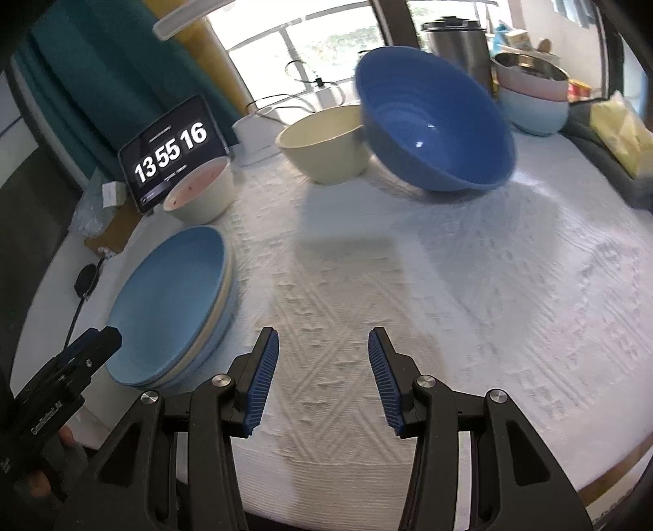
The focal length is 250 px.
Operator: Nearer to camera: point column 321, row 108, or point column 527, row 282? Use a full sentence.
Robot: Of point column 321, row 108 and point column 527, row 282, the shallower in depth is point column 527, row 282.
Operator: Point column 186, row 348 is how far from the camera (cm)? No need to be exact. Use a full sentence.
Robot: Seen from the camera, point column 186, row 348 lies at a depth of 15 cm.
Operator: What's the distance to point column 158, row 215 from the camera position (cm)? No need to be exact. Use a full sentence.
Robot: The estimated depth of point column 158, row 215 from the camera is 44 cm.
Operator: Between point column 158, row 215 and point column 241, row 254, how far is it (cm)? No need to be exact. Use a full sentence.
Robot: Point column 158, row 215 lies at a distance from point column 241, row 254 of about 33 cm.
